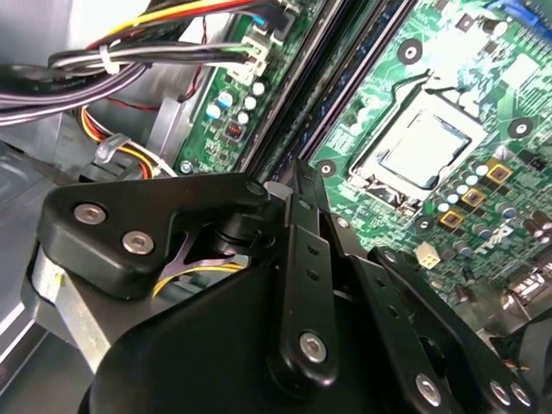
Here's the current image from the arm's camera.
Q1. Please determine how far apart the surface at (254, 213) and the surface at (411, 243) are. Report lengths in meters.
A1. 0.152

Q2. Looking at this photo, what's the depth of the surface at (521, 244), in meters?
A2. 0.221

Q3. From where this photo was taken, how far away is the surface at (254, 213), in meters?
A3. 0.115

